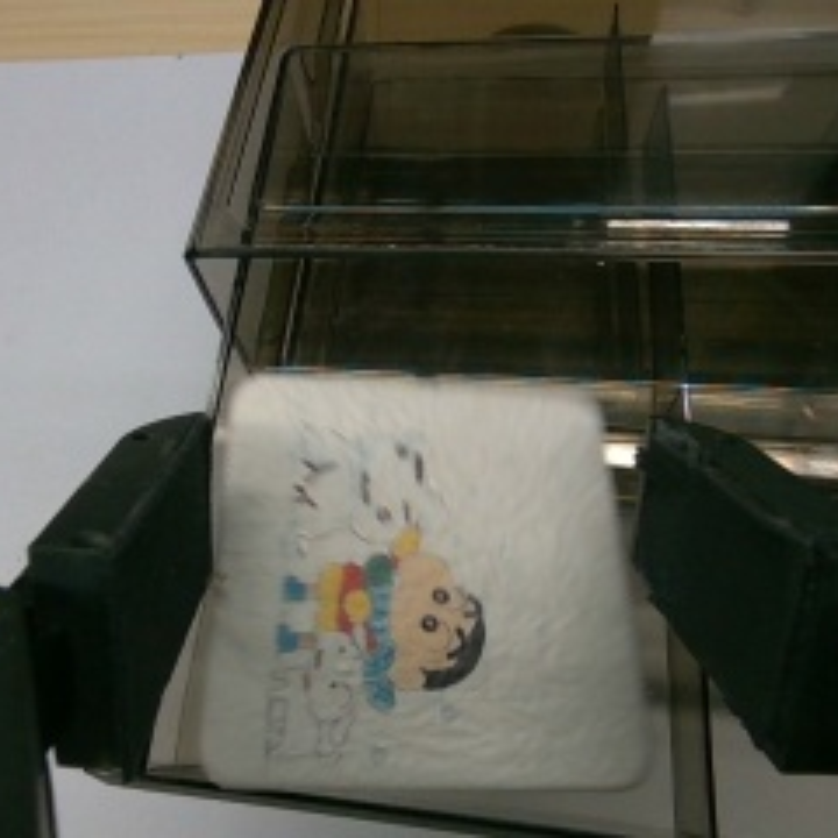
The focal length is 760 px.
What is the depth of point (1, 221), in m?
0.284
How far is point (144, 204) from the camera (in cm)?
27.8
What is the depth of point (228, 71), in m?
0.309
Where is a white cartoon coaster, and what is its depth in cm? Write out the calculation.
Pixel: (417, 647)
Edges: (418, 382), (418, 787)
Size in pixels = 787 - 382 = 405 px
Actual size ≈ 4.7 cm
Distance from the camera = focal length × actual size / size in pixels = 760 × 4.7 / 405 = 8.8 cm
